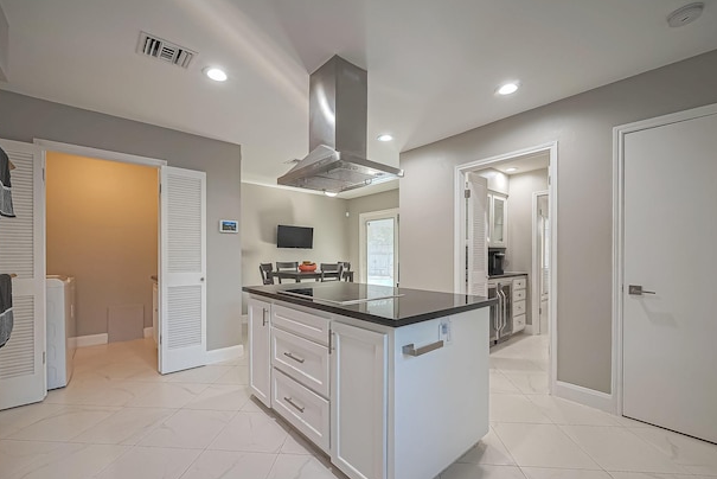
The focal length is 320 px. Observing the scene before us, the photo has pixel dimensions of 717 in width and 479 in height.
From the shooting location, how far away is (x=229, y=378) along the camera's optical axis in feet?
9.72

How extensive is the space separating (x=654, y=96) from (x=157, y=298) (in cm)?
486

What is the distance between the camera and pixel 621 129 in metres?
2.38

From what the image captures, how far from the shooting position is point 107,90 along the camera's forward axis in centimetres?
244

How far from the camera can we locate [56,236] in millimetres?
3852

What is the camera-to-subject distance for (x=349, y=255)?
741 cm

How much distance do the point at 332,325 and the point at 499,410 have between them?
163 cm

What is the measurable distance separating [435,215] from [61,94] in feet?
11.6

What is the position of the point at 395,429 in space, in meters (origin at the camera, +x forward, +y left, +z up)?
(1.36, -0.16, -0.82)

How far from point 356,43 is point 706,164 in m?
2.33

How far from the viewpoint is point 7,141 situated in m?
2.39

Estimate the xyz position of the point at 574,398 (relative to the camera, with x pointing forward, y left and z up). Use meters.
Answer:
(2.55, -1.71, -1.27)

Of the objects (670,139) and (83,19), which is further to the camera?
(670,139)

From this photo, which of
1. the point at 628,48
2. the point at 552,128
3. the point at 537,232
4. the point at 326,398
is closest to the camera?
the point at 326,398

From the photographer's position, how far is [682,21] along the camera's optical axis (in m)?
1.80

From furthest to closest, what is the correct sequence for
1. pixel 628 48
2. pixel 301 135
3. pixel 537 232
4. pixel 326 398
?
pixel 537 232
pixel 301 135
pixel 628 48
pixel 326 398

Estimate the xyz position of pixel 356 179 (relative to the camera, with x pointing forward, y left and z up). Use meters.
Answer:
(2.45, 0.02, 0.46)

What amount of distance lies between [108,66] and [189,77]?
1.63 feet

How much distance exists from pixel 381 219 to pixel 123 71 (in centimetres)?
516

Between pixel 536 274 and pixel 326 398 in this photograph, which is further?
pixel 536 274

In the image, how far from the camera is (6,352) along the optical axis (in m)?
2.35

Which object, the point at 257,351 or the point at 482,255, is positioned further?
the point at 482,255

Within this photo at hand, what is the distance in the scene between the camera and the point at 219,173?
11.7 ft
